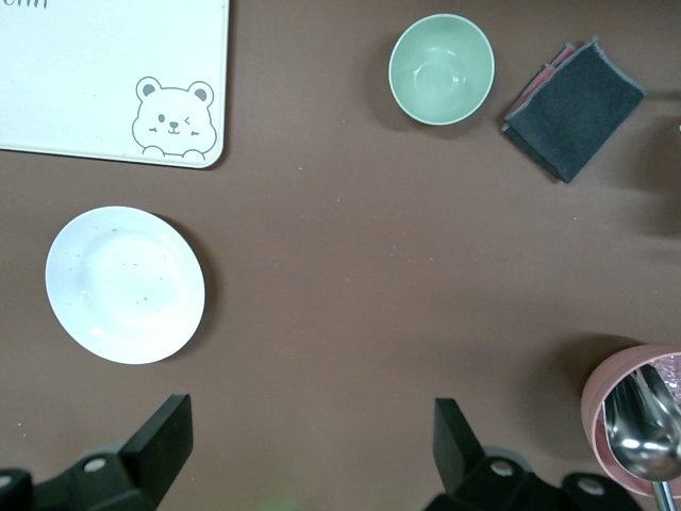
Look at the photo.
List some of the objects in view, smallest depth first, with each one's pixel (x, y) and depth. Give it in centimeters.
dark folded cloth: [578, 100]; 50.4 cm
green bowl: [442, 67]; 50.5 cm
pink cup: [620, 364]; 50.9 cm
metal spoon: [643, 421]; 53.2 cm
white bear tray: [139, 81]; 54.0 cm
white plate: [122, 282]; 59.4 cm

